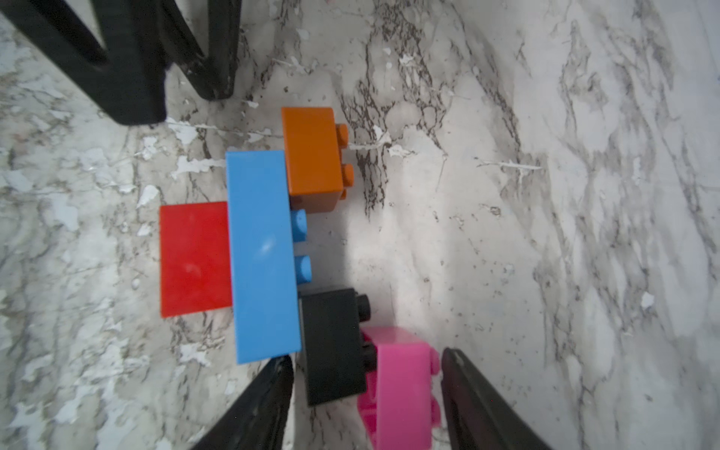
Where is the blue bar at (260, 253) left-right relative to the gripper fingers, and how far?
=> Should be 3.3 cm to the left.
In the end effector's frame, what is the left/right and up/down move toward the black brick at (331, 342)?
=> Move 1.0 cm to the left and 1.9 cm up.
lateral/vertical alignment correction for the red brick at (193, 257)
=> I'd say 5.2 cm to the left and 4.5 cm up.
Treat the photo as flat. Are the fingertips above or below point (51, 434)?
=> The fingertips appear above point (51, 434) in the photo.
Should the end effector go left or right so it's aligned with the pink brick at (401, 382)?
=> That's right.
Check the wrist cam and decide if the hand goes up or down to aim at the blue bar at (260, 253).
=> Should be up.
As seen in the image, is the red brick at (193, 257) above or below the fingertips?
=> The red brick at (193, 257) appears above the fingertips in the image.
